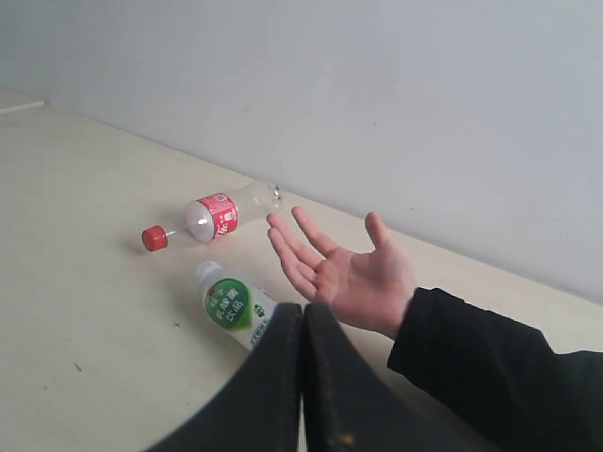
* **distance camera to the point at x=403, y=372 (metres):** 0.41
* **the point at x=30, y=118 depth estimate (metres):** 0.94
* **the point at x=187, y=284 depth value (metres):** 0.58
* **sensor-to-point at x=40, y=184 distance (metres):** 0.73
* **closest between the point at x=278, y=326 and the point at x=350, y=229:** point at x=278, y=326
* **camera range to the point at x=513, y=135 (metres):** 0.64
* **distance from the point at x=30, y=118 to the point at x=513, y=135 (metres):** 0.89
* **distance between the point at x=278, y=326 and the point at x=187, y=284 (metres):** 0.50
